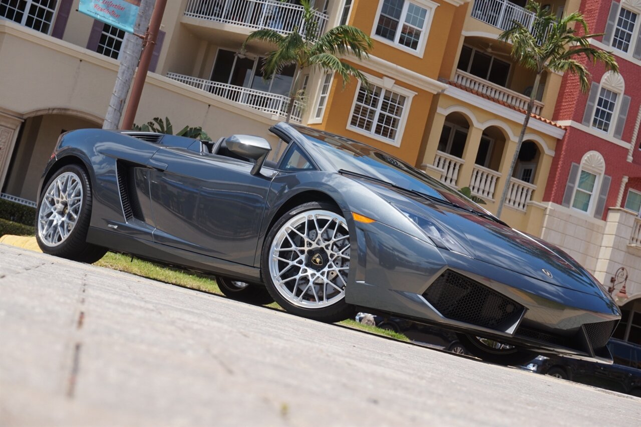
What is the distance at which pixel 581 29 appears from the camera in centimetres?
2603

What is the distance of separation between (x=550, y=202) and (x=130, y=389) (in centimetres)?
2545

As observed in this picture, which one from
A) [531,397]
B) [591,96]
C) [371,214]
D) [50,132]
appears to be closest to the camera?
[531,397]

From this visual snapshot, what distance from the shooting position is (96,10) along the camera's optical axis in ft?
30.2

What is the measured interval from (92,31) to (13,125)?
19.0 ft

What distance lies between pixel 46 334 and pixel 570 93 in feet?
87.8

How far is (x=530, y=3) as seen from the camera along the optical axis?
20.7m

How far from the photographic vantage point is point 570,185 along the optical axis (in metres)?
25.5

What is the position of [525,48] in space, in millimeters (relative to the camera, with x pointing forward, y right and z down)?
(20516, 5849, -4718)

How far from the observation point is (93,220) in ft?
16.4

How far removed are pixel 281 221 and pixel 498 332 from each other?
1.36 meters

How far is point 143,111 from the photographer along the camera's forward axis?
1747cm

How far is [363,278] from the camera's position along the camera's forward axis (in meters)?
3.81

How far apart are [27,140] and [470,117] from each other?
13.9 m

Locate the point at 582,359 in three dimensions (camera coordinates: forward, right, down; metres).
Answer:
(4.32, 1.58, 0.88)

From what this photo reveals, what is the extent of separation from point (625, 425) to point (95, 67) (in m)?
16.7

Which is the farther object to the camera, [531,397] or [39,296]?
[531,397]

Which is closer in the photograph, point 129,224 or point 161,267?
point 129,224

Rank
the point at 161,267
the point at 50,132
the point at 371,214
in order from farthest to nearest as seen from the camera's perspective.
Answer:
the point at 50,132 → the point at 161,267 → the point at 371,214

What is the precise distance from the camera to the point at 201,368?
1087 millimetres

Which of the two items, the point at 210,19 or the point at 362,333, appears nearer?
the point at 362,333

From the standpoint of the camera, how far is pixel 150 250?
4.77 m

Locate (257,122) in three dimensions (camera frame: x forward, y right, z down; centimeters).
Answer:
(1967, -172, -251)
